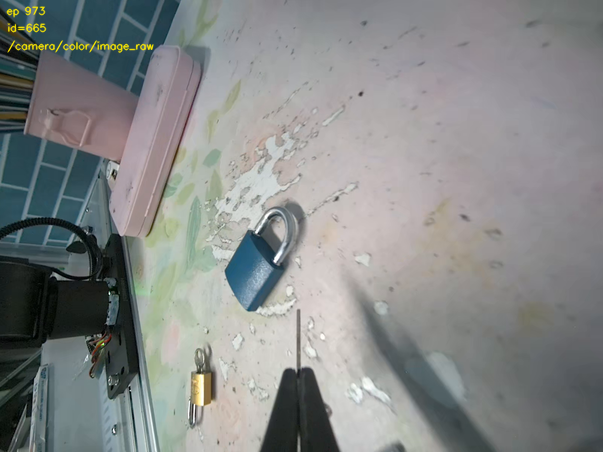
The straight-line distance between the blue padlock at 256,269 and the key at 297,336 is 45 mm.
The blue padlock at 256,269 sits 157 mm from the camera.
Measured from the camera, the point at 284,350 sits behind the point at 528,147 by 54 mm.
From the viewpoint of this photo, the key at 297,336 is 146 mm away.
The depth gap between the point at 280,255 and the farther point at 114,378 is 119 mm.
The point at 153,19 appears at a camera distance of 405 mm.
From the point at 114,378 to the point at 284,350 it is 251 mm.
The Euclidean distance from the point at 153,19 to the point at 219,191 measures 368 mm.
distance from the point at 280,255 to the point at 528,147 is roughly 120 mm
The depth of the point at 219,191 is 221 mm.
